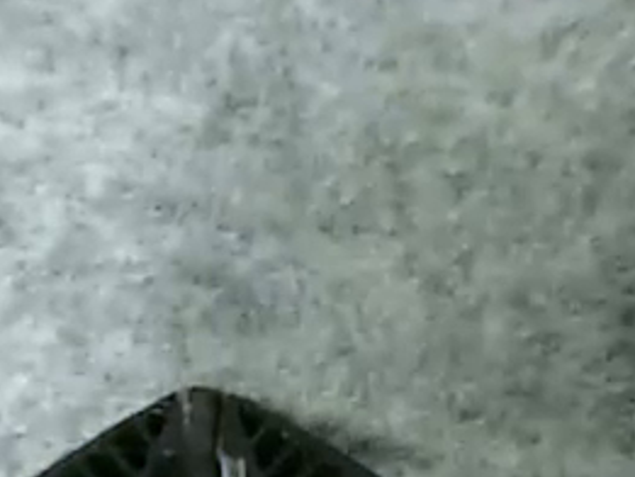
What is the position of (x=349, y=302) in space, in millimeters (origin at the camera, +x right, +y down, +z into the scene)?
(3, 7, 116)

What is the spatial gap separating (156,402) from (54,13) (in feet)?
0.14

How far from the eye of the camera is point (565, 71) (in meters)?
0.11

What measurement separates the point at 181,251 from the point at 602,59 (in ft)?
0.15

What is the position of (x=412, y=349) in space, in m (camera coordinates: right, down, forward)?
(0.010, 0.012, 0.119)

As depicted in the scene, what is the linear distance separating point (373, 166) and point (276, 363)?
24 millimetres

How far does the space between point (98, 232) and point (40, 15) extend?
2.2 centimetres

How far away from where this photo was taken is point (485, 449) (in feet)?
0.41

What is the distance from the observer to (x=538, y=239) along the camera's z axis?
11.6 centimetres

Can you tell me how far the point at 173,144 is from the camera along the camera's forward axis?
0.11 meters

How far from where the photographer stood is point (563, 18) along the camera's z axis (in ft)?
0.35

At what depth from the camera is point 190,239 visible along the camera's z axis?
4.43 inches

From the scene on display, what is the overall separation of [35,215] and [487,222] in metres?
0.05

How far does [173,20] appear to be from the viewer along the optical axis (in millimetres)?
105

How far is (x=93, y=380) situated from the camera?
11.7 cm

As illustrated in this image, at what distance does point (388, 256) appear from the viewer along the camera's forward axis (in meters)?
0.12

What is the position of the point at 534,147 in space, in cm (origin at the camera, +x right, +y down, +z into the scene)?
(2.2, -0.9, 11.2)
